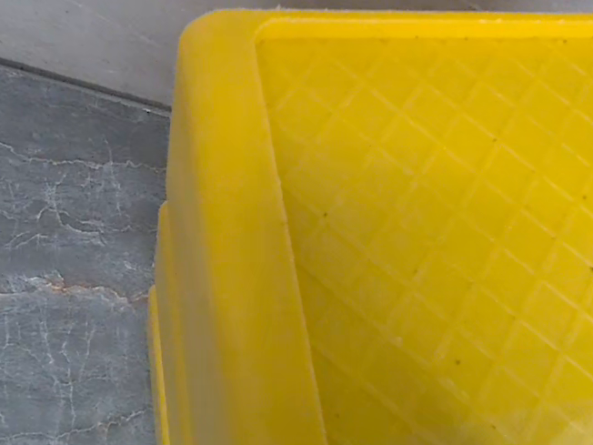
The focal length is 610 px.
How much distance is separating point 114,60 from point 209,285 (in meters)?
0.29

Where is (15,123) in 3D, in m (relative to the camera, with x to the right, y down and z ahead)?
(-0.163, -0.053, 0.342)

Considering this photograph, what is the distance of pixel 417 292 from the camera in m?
0.11

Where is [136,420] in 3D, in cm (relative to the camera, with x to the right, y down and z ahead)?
(-8.1, 9.3, 29.6)

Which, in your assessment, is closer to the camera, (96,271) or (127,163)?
(96,271)

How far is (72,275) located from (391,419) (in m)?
0.26

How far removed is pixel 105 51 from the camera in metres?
0.35

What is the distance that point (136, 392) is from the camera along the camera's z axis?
0.987 ft

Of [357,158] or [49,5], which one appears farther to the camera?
[49,5]

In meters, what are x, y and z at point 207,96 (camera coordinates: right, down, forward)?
(-0.017, -0.022, 0.114)

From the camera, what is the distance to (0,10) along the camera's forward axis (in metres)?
0.33

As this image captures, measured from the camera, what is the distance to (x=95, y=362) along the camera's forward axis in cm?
30.1

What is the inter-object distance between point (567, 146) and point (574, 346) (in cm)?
4.0

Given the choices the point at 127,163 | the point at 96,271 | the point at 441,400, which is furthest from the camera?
the point at 127,163

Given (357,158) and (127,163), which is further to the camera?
(127,163)

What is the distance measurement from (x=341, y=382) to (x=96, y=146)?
0.29 meters

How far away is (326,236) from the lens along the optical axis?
10.9 centimetres

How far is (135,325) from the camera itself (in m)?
0.31

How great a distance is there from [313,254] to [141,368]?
226mm

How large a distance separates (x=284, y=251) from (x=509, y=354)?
43 millimetres

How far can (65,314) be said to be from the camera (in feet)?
1.01

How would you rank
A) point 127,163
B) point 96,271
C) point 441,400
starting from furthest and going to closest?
point 127,163 → point 96,271 → point 441,400

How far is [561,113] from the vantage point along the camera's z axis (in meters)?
0.13
